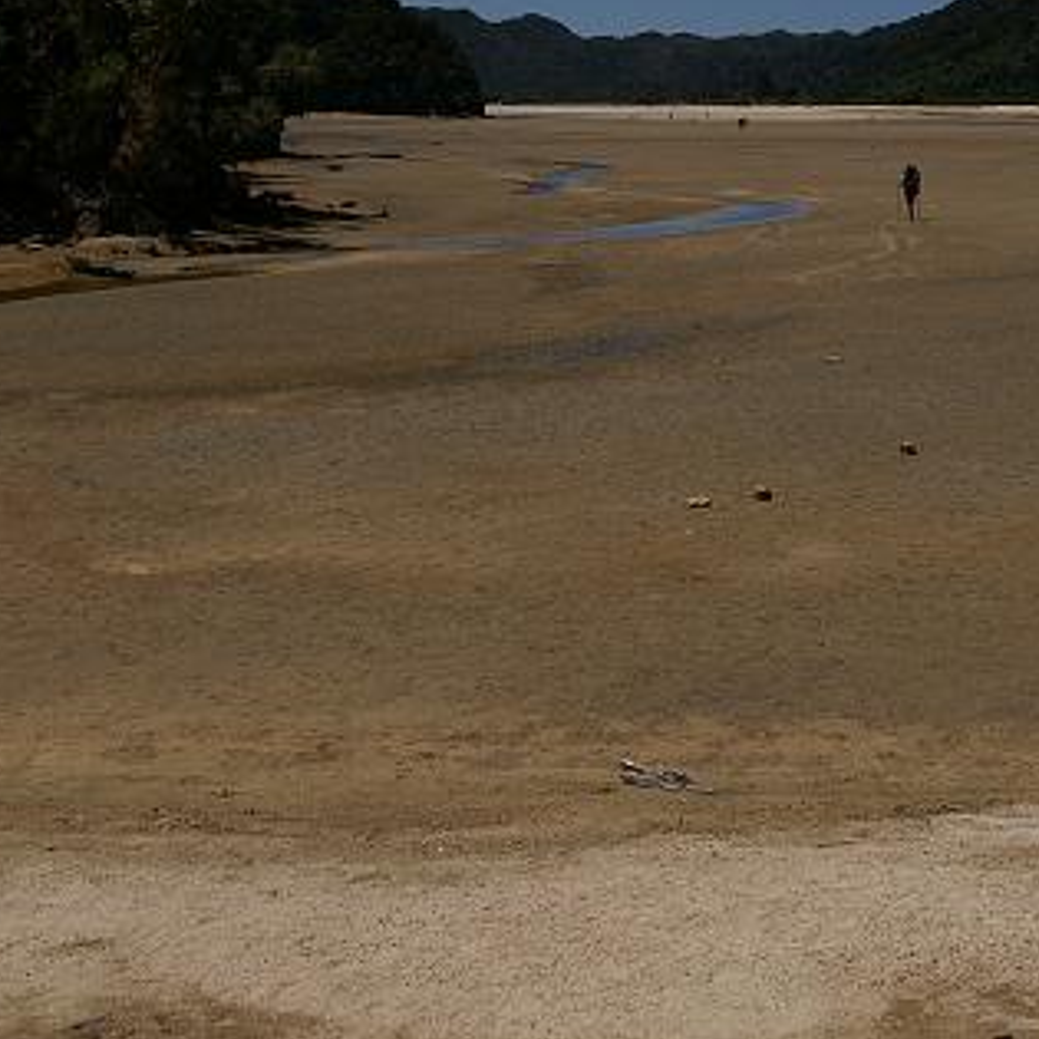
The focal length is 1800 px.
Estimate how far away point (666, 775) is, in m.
7.49
